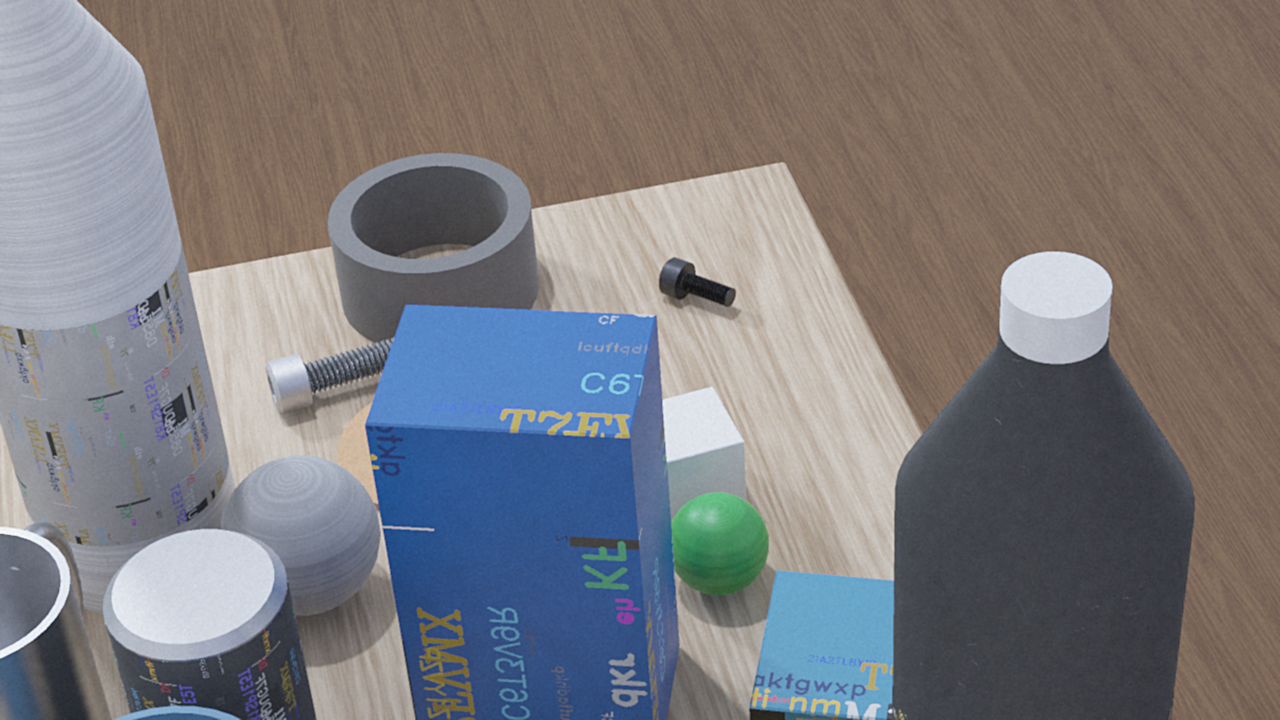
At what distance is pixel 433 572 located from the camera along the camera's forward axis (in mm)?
900

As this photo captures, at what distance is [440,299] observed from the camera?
114.4 centimetres

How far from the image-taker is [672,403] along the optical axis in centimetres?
106.5

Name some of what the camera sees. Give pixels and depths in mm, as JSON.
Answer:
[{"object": "bottle", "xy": [1041, 526], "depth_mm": 687}, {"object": "ball", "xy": [310, 527], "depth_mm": 991}]

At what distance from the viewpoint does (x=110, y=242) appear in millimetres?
928

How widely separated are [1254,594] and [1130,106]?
27.71 inches

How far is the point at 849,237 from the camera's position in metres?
2.357

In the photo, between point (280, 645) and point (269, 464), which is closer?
point (280, 645)

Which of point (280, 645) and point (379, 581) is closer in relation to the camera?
point (280, 645)

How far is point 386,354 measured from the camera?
3.741 ft

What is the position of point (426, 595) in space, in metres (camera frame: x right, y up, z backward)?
(-0.079, -0.087, -0.908)

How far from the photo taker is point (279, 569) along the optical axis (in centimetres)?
88.2

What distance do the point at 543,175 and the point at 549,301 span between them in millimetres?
1289

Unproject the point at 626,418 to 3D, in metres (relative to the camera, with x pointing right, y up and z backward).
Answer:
(-0.005, -0.020, -0.851)

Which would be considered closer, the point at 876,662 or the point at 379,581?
the point at 876,662

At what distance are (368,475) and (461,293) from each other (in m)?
0.105

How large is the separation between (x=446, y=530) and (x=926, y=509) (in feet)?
0.769

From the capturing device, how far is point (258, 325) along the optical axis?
1.189m
